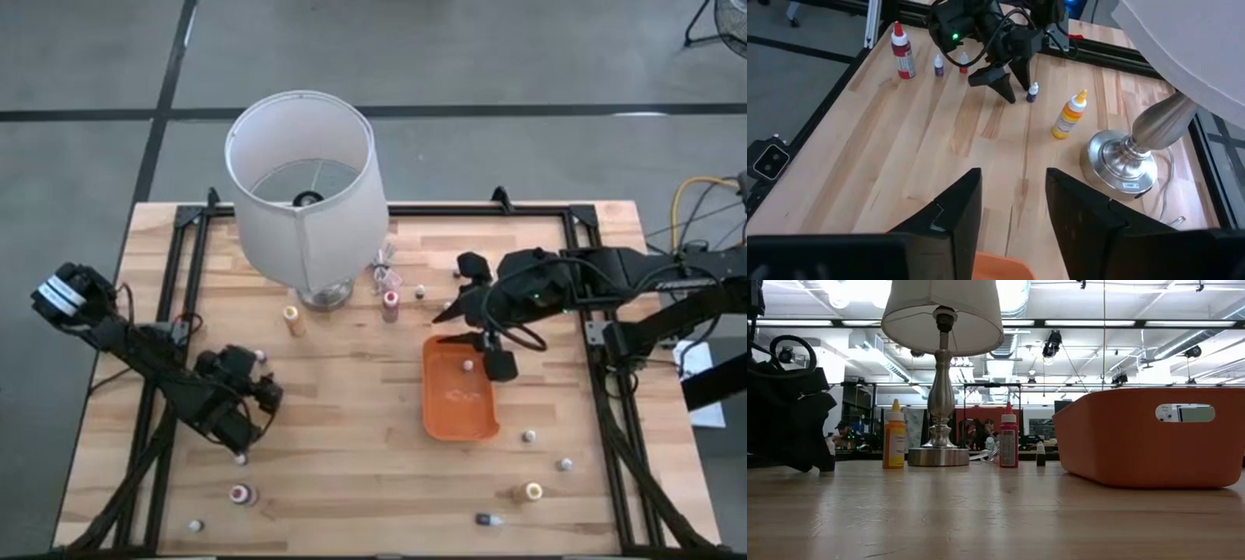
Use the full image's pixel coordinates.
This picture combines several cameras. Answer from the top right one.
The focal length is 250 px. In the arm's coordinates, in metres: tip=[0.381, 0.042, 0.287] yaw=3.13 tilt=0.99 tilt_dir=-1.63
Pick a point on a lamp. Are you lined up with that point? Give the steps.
Lamp: pixel (1136, 148)
Going straight down, the gripper lands at: (986, 277)
Offset right in the picture ≈ 0.227 m
Offset up in the picture ≈ 0.170 m
Picture right, in the arm's axes = (cos(yaw), sin(yaw)) = (cos(3.13), sin(3.13)) = (-1.000, 0.012)
Picture up, in the arm's axes = (-sin(yaw), cos(yaw)) = (-0.012, -1.000)
Move = offset right * picture right + offset up * picture up = 0.227 * (-1.000, 0.012) + 0.170 * (-0.012, -1.000) = (-0.229, -0.167) m
Goal = tip + move = (0.381, 0.042) + (-0.229, -0.167) = (0.152, -0.125) m
Distance to move = sqrt((-0.229)^2 + (-0.167)^2) = 0.283 m
Lined up (within 0.02 m)? 0.283 >= 0.02, so no
